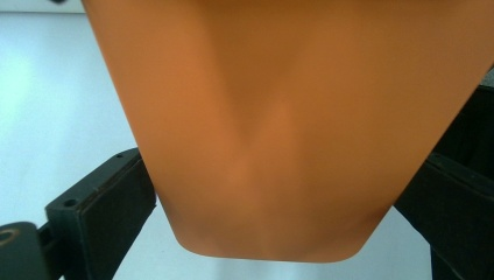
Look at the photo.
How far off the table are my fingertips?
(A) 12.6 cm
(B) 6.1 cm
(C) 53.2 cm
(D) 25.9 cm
B
